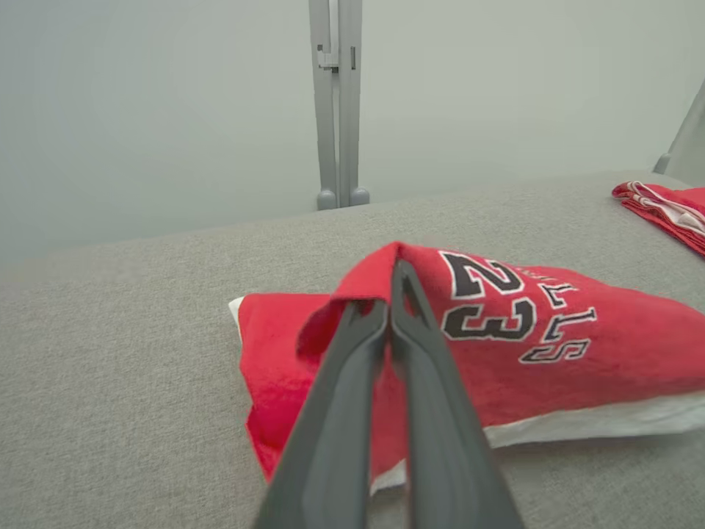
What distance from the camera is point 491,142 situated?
759 millimetres

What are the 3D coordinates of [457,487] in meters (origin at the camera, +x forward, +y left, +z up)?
(0.051, -0.015, -0.032)

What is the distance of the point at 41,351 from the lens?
0.882 ft

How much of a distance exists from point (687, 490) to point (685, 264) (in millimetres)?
252

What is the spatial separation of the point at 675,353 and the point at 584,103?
0.829 m

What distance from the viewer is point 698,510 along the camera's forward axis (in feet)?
0.608

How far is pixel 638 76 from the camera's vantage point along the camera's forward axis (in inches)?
29.77

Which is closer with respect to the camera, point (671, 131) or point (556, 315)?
point (556, 315)

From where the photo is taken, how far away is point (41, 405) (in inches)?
9.26

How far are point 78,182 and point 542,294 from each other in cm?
71.9

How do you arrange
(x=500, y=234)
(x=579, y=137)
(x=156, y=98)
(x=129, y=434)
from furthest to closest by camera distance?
(x=579, y=137) > (x=156, y=98) > (x=500, y=234) > (x=129, y=434)

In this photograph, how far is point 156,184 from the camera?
63.8 centimetres

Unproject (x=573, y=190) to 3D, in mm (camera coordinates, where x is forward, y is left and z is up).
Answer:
(491, -319, 107)

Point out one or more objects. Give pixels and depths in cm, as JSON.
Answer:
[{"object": "red cloth", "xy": [604, 346], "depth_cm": 13.4}, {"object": "metal post", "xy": [338, 103], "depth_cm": 63.3}]

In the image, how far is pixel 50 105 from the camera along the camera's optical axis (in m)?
0.527

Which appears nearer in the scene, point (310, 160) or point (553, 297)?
point (553, 297)

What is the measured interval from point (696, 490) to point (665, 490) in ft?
0.067

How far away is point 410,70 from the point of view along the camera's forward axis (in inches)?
24.46
